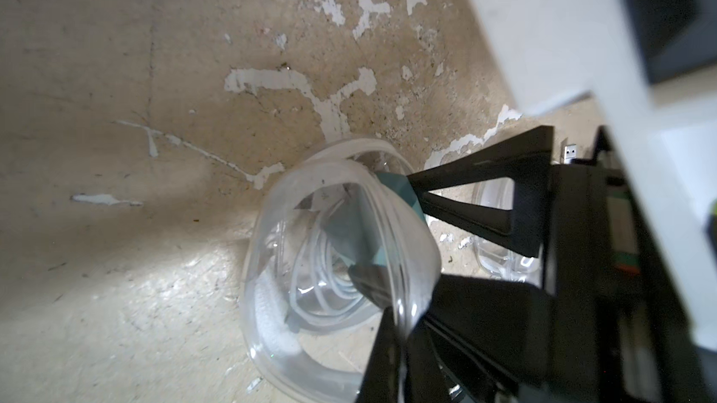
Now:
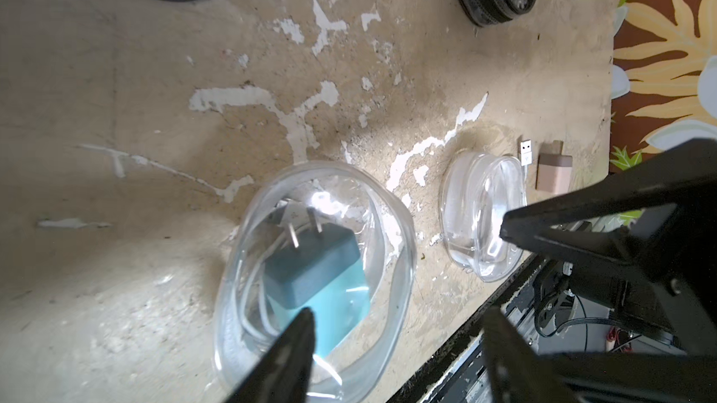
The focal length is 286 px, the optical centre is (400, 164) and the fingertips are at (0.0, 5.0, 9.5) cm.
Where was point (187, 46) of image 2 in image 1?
[225, 23]
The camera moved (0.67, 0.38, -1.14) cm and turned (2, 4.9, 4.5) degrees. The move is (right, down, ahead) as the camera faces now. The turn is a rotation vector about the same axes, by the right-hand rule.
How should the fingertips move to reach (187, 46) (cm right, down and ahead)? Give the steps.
Same point in image 1: (225, 23)
Lens distortion: small
Without the rotation = (225, 23) rotated by (-2, -4.9, -4.5) degrees = (182, 43)
Shift in x = 182 - 187 = -5 px, too small to triangulate
Depth: about 12.1 cm
Right of the camera: about -9.0 cm
Down from the camera: about -4.7 cm
From the fingertips = (right, down, depth) - fingertips = (-9.0, -4.7, 12.1) - (0.0, 5.0, 9.5) = (-9.0, -9.7, 2.6) cm
Between the fingers? no
